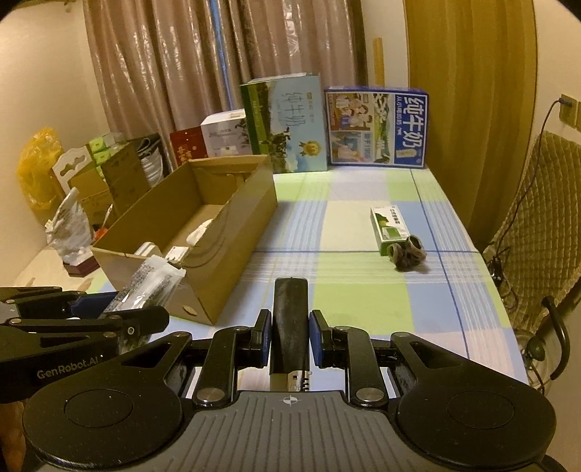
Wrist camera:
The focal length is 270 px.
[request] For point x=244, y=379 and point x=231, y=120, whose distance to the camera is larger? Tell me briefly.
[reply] Between point x=244, y=379 and point x=231, y=120, the one lying at greater depth is point x=231, y=120.
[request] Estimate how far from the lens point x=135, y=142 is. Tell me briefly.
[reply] The distance between the lens and point x=135, y=142 is 142.5 cm.
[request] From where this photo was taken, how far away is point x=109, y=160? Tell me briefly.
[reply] Point x=109, y=160 is at a depth of 107.8 cm.
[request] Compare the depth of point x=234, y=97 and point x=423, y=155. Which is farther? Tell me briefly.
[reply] Of the pair point x=234, y=97 and point x=423, y=155, the one farther out is point x=234, y=97.
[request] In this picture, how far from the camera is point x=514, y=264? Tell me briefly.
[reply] The distance from the camera to point x=514, y=264 is 71.1 cm.
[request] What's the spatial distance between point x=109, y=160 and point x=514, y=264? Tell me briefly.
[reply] As the crow flies, point x=109, y=160 to point x=514, y=264 is 179.5 cm.
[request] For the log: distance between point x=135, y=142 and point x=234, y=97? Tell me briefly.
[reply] In the real scene, point x=135, y=142 and point x=234, y=97 are separated by 69.2 cm, point to point.
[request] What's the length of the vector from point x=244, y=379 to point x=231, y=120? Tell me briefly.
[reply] The straight-line distance between point x=244, y=379 and point x=231, y=120 is 62.8 cm.
